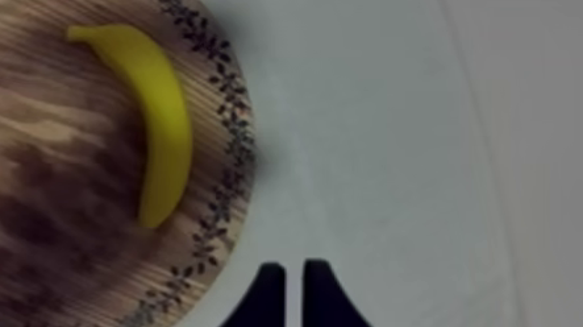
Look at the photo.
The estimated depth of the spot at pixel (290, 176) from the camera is 391 mm.
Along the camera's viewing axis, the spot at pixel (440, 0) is 453 mm out.
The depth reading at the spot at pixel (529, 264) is 478 mm.
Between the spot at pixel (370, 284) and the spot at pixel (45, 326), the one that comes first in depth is the spot at pixel (45, 326).
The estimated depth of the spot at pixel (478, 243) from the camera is 468 mm.
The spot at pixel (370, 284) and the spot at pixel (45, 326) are 260 mm apart.
